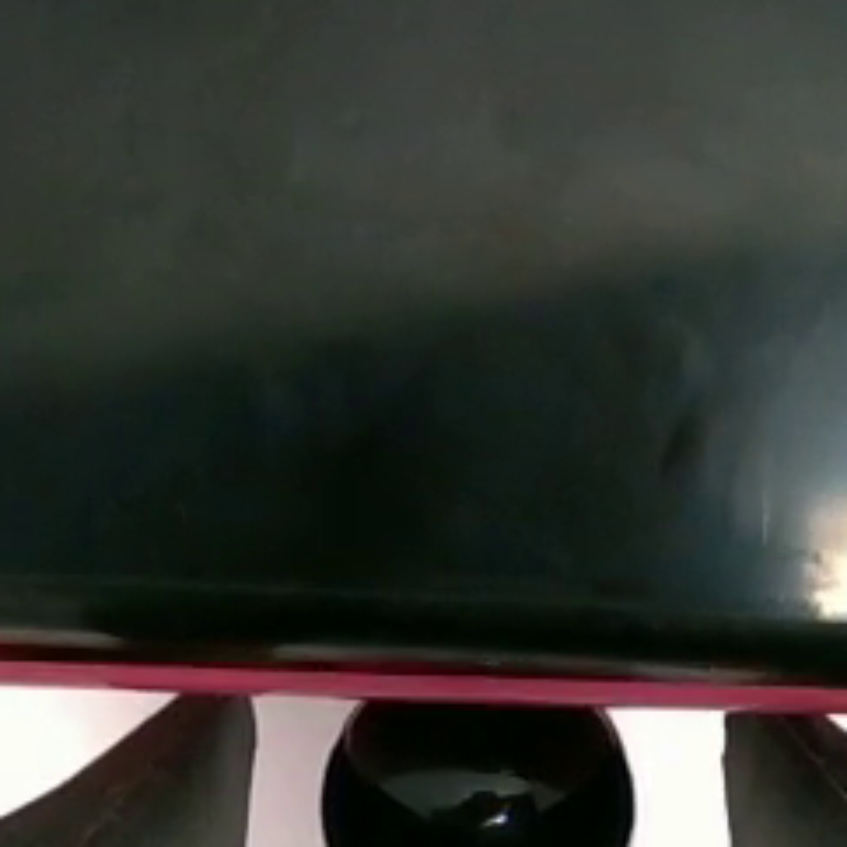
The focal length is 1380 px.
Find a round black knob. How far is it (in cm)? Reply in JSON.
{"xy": [477, 824], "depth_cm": 13.1}
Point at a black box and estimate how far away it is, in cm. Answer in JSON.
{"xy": [488, 110], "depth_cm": 10.4}
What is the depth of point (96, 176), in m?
0.105
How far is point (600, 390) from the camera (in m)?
0.103
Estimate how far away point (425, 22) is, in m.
0.105
